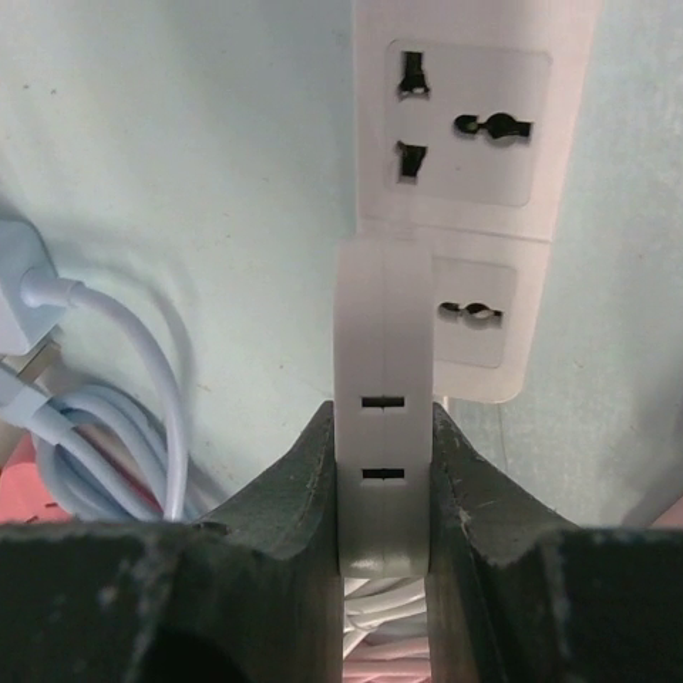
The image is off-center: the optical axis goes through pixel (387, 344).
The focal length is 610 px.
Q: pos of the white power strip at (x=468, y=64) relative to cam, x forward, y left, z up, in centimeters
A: (12.6, -1.7, 5.8)
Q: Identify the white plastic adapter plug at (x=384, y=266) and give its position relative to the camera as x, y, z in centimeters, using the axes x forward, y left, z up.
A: (10.2, 0.0, 1.3)
